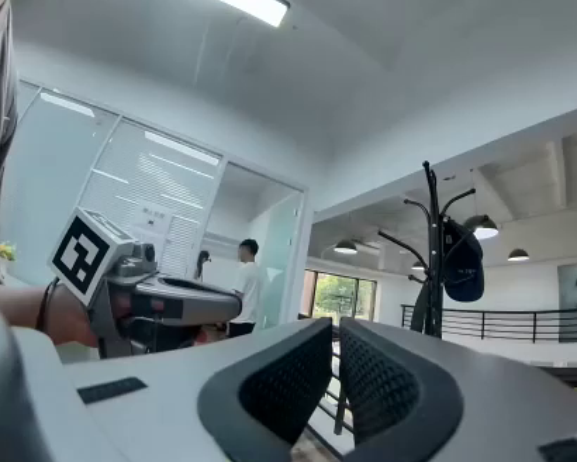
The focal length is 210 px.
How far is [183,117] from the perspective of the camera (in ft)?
6.370

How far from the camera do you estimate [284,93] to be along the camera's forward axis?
231.2 centimetres

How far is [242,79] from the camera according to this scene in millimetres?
2187

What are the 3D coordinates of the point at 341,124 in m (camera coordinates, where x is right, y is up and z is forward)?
(0.620, 1.339, 2.420)

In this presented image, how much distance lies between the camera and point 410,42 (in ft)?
4.421

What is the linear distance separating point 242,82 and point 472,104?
7.731 ft

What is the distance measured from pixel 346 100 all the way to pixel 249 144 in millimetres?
1243

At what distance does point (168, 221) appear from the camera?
1830 millimetres

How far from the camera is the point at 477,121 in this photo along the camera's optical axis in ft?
2.777

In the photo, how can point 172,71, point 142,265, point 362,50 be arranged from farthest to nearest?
point 172,71, point 362,50, point 142,265

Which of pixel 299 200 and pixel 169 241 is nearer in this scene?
pixel 169 241

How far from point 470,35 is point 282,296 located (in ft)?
9.807

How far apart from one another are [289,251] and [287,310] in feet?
2.008

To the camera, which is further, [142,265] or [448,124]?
[448,124]

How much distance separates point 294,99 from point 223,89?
33.37 inches

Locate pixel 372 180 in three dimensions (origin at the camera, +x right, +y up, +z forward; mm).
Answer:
(691, 421, 1651)

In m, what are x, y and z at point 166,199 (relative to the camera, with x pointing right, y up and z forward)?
(-1.092, 0.265, 1.843)

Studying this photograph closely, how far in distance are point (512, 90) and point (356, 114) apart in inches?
66.61

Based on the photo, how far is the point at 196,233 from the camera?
1908 millimetres

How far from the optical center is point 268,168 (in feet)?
7.321

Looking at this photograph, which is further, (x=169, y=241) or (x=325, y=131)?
(x=325, y=131)

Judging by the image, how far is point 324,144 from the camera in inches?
100.79

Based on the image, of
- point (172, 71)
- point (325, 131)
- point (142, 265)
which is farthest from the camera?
point (325, 131)
